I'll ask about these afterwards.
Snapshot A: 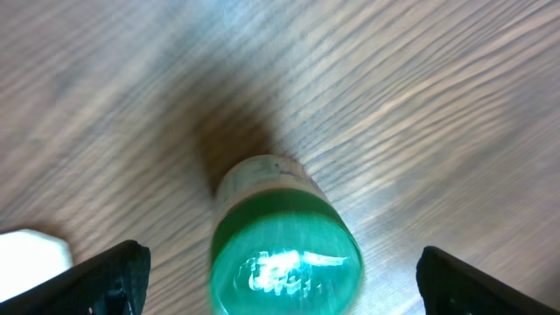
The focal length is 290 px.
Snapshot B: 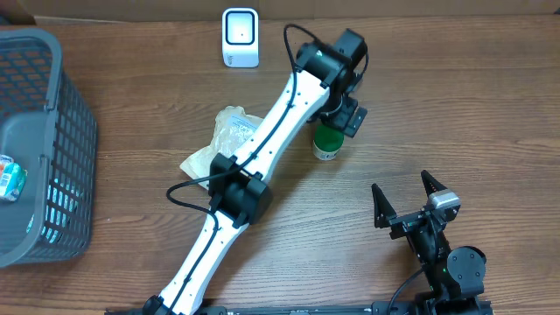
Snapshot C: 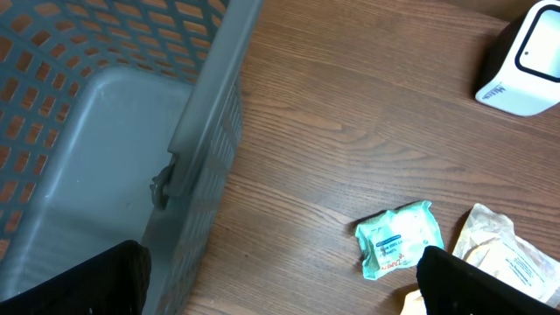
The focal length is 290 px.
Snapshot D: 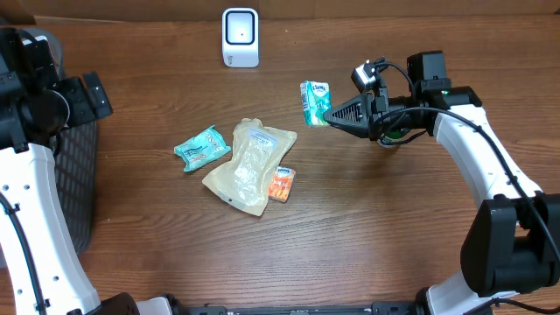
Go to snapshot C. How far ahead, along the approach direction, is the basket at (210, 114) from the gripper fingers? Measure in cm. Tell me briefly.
About 8.5 cm along the axis.
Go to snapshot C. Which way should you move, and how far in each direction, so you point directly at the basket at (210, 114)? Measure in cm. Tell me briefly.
Roughly 3.9 cm to the left and 2.4 cm up.
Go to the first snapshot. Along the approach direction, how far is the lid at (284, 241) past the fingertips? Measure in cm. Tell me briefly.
1.3 cm.
